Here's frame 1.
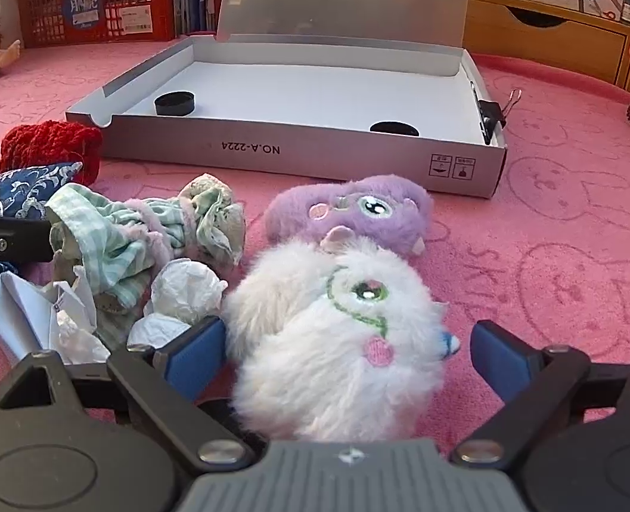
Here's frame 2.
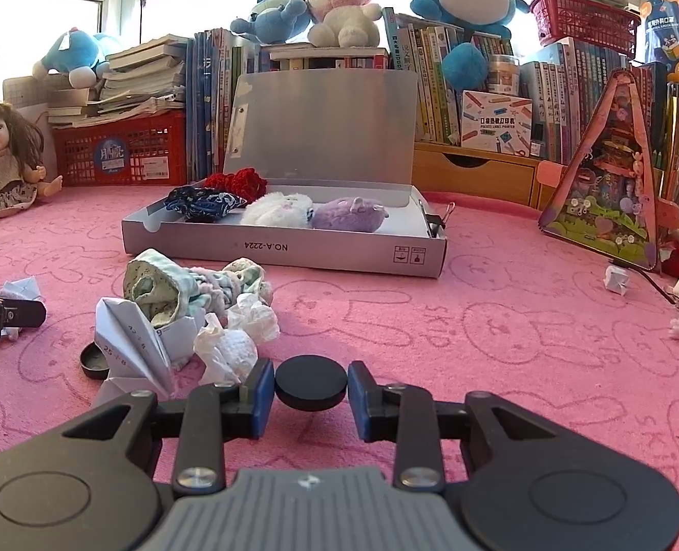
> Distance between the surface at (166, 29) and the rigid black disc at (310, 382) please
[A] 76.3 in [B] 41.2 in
[B] 41.2 in
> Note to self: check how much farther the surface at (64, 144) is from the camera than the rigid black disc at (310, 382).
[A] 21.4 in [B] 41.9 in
[A] 21.4 in
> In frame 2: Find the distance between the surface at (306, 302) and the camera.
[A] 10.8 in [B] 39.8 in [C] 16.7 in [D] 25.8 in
[A] 10.8 in
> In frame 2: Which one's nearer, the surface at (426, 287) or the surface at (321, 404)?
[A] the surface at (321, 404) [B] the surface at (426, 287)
[A] the surface at (321, 404)
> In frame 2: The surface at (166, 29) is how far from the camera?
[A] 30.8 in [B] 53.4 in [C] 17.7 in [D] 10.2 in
[A] 30.8 in
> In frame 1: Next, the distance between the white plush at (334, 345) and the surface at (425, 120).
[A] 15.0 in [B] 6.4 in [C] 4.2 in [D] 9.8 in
[D] 9.8 in
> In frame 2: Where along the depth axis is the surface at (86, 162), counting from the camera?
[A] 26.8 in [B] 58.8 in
[A] 26.8 in
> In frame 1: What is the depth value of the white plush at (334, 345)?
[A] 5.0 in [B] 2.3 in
[A] 5.0 in
